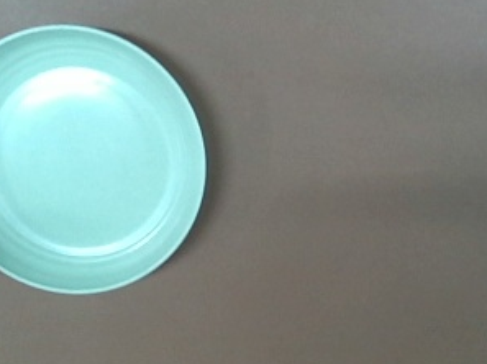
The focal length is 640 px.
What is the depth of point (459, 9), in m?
0.458
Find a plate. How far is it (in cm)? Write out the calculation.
Pixel: (71, 159)
Opposite edges: (69, 25), (69, 294)
Size in the image = 294 − 25 = 269 px
Physical size ≈ 19.9 cm
Depth = focal length × physical size / size in the image = 640 × 19.9 / 269 = 47.3 cm
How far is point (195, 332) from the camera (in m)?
0.514
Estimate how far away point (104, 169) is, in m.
0.484
